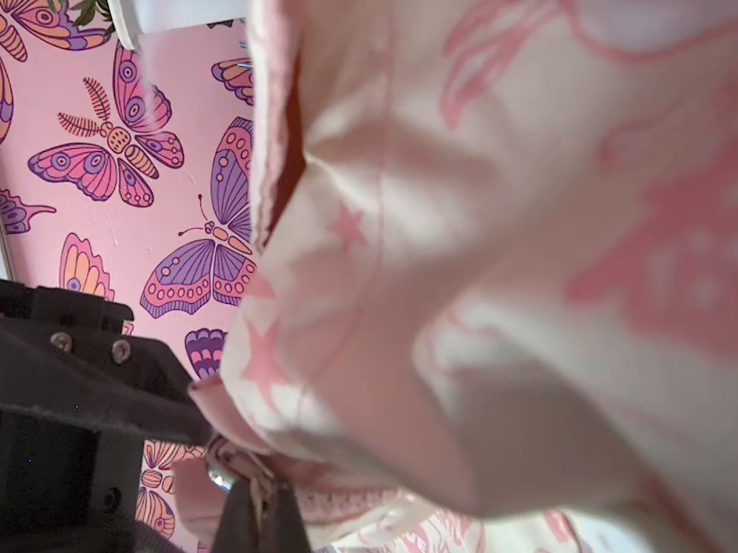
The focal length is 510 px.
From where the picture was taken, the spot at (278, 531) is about 8.2 centimeters away.
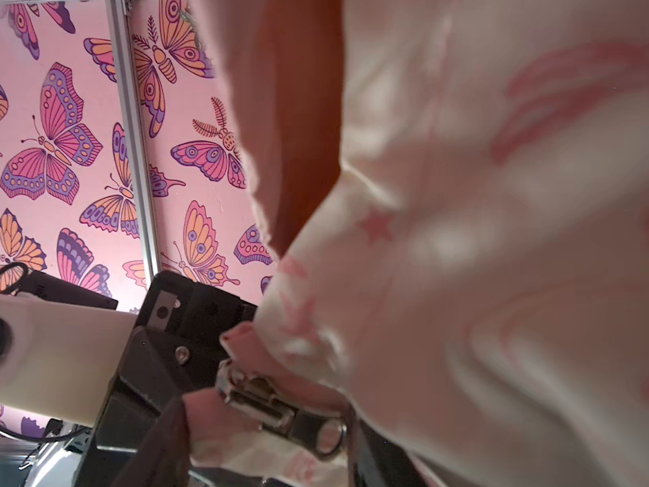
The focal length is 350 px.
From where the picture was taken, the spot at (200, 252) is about 74.0 centimeters away.
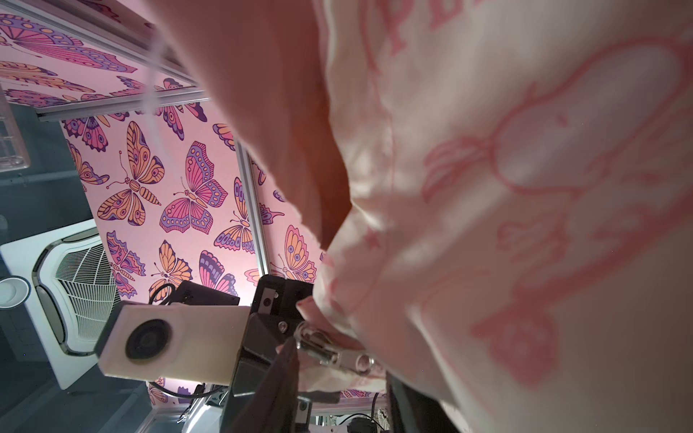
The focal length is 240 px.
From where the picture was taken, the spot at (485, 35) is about 4.5 centimeters away.
